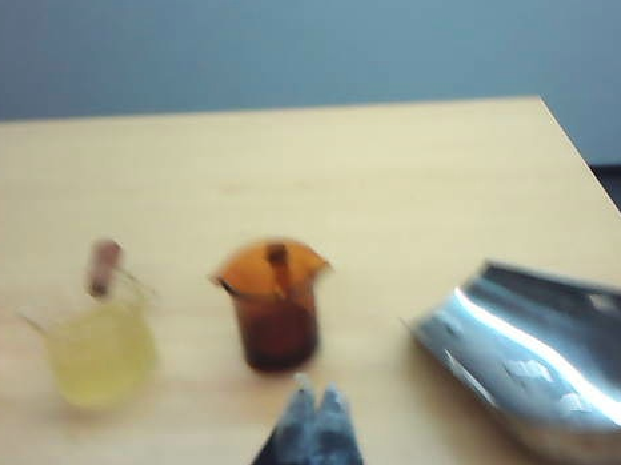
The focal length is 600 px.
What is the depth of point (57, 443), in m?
0.34
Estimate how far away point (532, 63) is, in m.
1.93
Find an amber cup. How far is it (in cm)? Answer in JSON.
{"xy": [275, 308], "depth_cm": 35.0}
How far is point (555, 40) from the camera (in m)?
1.90
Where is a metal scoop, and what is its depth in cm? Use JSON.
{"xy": [561, 361], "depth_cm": 34.8}
